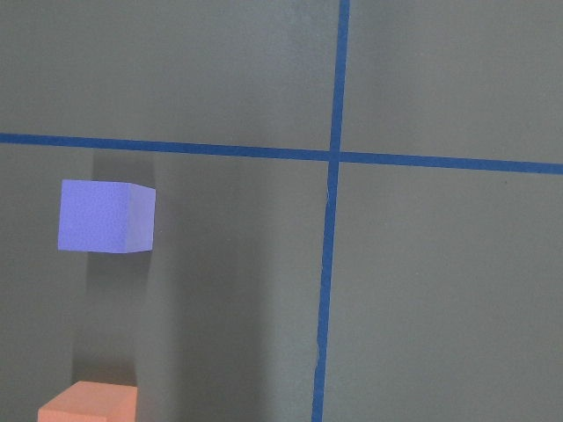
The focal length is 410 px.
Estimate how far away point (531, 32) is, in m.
0.390
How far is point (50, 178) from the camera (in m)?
0.413
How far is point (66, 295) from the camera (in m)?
0.409
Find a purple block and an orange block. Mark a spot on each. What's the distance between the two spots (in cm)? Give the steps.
Purple block: at (106, 216), depth ≈ 34.7 cm
Orange block: at (88, 401), depth ≈ 36.5 cm
Gap in the image plane ≈ 16.9 cm
Depth gap = 36.5 - 34.7 = 1.8 cm
Total distance = sqrt(gap in the image plane^2 + depth gap^2) = sqrt(16.9^2 + 1.8^2) = 17.0 cm
